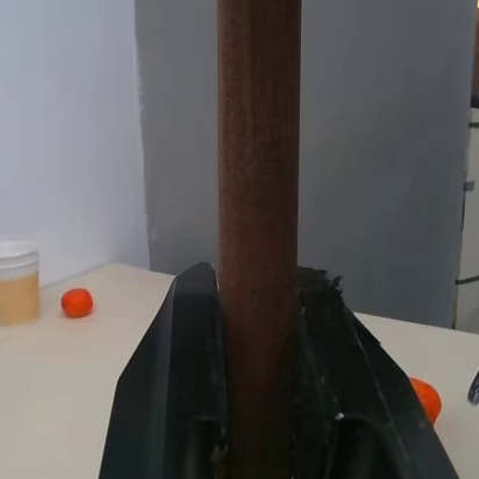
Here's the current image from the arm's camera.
For a two-finger grasp, how wide is the small orange fruit near (77,303)? A rough figure will do.
4 centimeters
how far away is the small orange fruit near (77,303) from the camera in this shot
A rough figure will do.
64 centimeters
